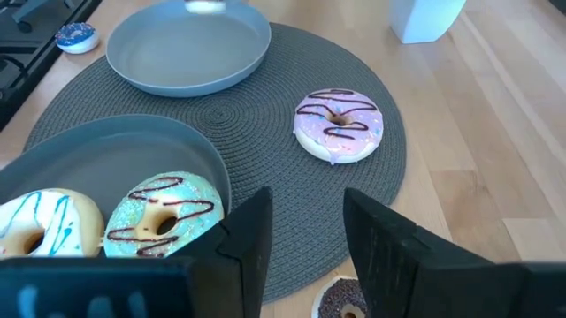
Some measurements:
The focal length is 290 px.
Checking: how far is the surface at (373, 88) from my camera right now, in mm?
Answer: Close to 325 millimetres.
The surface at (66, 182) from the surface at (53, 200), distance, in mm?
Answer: 49 millimetres
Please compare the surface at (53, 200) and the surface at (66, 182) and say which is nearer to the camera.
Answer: It looks like the surface at (53, 200) is nearer.
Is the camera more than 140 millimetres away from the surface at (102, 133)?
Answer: yes
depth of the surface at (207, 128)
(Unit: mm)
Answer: 285 millimetres, roughly.
